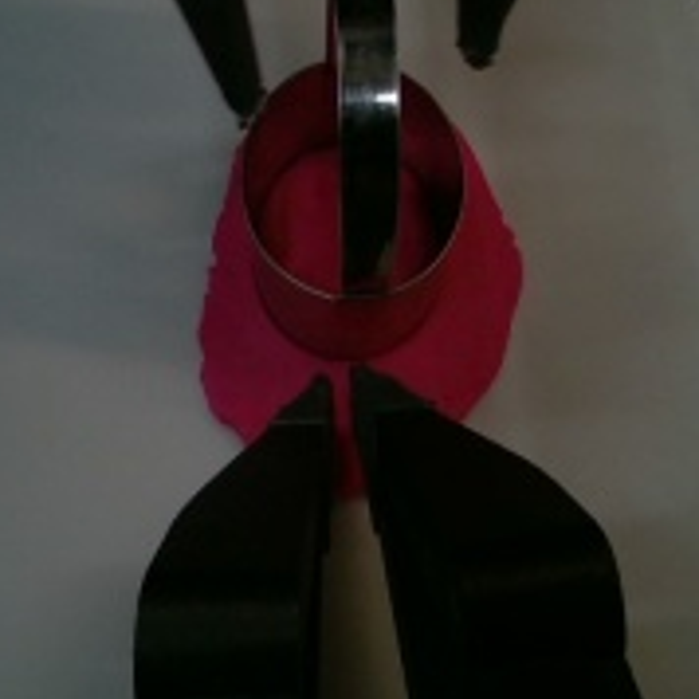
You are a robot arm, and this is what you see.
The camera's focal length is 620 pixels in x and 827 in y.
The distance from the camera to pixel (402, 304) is 13.5 centimeters.
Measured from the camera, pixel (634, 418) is 15.9 centimeters away.
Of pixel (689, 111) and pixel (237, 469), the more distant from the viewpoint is pixel (689, 111).
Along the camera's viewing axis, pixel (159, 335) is 16.1 centimeters out.
